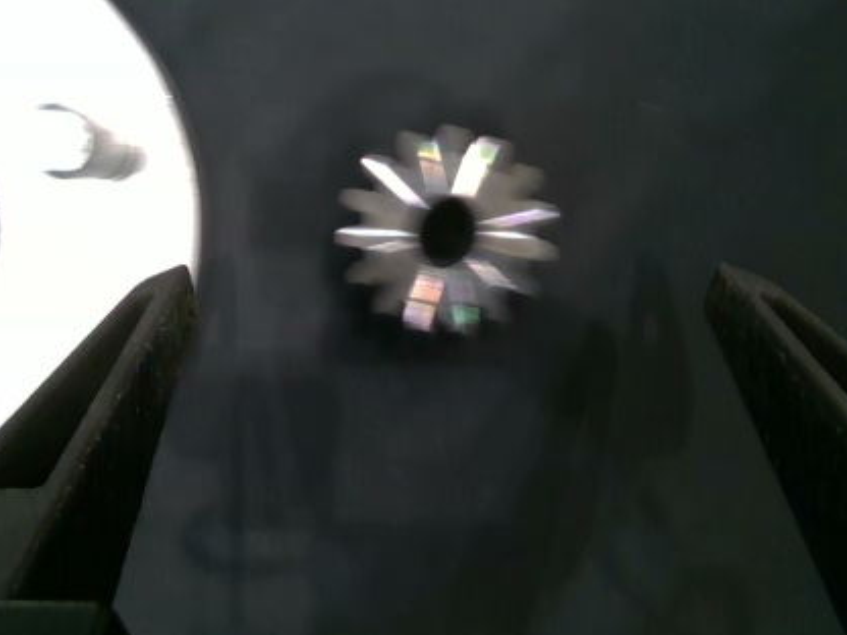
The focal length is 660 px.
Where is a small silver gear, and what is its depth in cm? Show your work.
Pixel: (428, 277)
Opposite edges: (364, 222), (540, 238)
Span in the image = √((540 − 364)² + (238 − 222)²) = 177 px
True span ≈ 3.7 cm
Depth = focal length × true span ÷ span in the image = 660 × 3.7 ÷ 177 = 13.8 cm
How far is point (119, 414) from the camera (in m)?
0.089
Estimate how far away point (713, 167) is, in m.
0.154
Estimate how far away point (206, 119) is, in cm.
15.3
